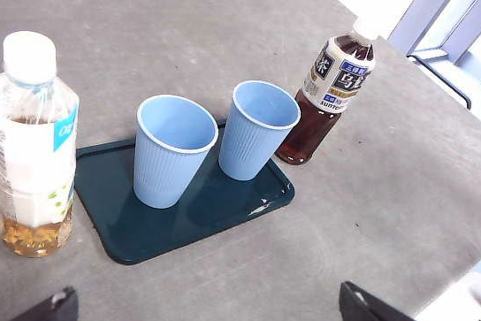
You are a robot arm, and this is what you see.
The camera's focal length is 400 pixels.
Shift needed to aim at the jasmine bottle, excluding any forward motion?
5 inches to the left; 0 inches up
Project the fingertip-to-jasmine bottle vector onto the approach axis: how long is it?
7 inches
